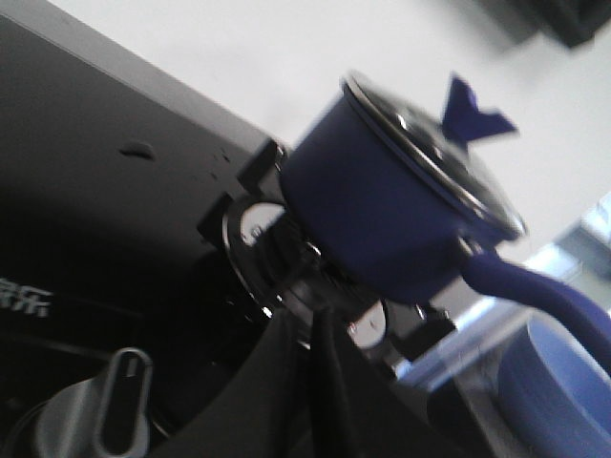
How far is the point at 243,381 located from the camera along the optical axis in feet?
0.258

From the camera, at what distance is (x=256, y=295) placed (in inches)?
12.70

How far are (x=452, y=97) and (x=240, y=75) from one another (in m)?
0.292

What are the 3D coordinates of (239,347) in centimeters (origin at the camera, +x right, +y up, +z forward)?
(-4.1, -8.4, 28.6)

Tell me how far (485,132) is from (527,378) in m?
0.225

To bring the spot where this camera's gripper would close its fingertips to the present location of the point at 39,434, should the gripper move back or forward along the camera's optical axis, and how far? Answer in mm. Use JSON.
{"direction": "forward", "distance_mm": 49}

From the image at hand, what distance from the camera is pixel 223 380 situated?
26.3 cm

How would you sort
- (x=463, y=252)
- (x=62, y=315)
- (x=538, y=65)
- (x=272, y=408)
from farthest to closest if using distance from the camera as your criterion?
(x=538, y=65) > (x=463, y=252) > (x=62, y=315) > (x=272, y=408)

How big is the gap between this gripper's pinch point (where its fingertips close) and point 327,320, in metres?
0.016

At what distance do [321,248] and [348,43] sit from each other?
1.084 feet

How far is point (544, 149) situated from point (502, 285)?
1.793 ft

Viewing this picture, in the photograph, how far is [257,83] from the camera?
1.811ft

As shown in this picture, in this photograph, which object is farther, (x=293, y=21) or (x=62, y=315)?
(x=293, y=21)

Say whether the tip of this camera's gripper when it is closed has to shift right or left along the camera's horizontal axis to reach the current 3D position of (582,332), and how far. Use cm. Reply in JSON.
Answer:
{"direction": "right", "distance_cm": 12.7}

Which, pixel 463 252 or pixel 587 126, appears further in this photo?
pixel 587 126

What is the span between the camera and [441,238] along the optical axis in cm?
27.5

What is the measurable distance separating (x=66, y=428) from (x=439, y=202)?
204mm

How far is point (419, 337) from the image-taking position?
1.186 ft

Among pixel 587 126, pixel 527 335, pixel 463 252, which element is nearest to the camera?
pixel 463 252

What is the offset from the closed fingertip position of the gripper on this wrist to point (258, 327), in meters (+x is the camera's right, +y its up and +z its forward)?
(-0.031, -0.044, 0.191)

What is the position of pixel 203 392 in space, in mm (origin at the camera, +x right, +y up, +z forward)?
(-53, -95, 248)

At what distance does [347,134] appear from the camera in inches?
11.32

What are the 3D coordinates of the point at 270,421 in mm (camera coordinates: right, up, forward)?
(-5, -30, 67)

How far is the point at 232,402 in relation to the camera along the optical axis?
0.237 ft

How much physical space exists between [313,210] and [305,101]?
0.308 m

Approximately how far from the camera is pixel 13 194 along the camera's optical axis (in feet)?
0.867
